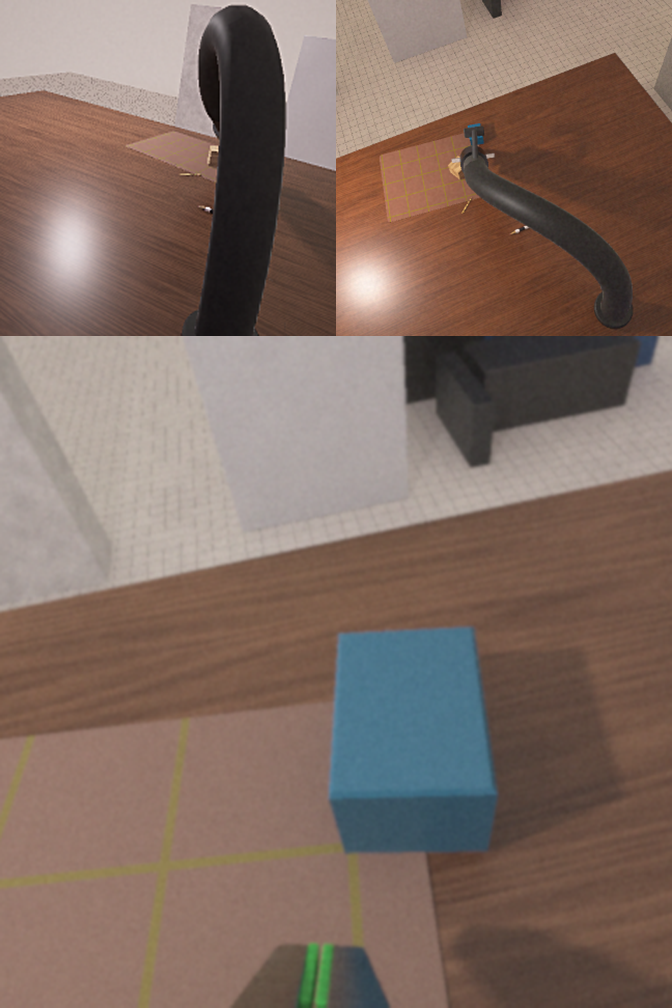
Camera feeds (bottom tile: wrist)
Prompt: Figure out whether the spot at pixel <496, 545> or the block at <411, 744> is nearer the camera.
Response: block at <411, 744>

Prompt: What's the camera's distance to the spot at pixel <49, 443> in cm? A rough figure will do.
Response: 147

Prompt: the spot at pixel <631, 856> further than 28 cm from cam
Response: No

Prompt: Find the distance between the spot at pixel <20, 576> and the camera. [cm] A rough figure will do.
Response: 161

